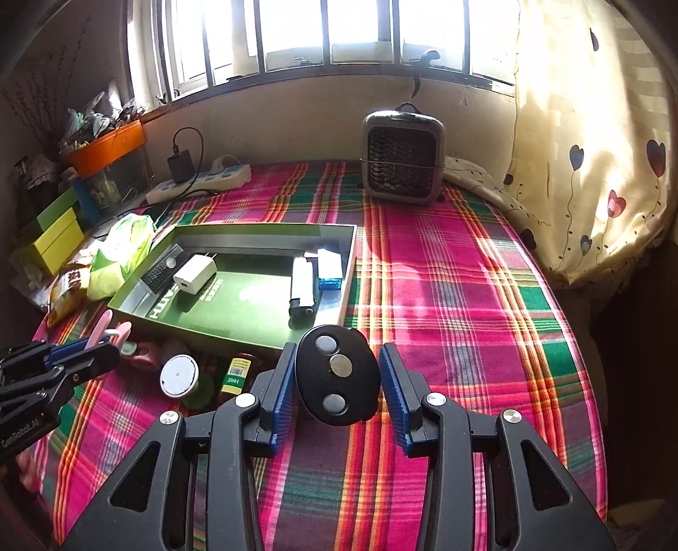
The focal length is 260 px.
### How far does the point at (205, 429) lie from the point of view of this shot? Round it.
7cm

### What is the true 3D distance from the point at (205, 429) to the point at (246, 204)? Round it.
38cm

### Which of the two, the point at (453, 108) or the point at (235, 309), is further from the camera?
the point at (453, 108)

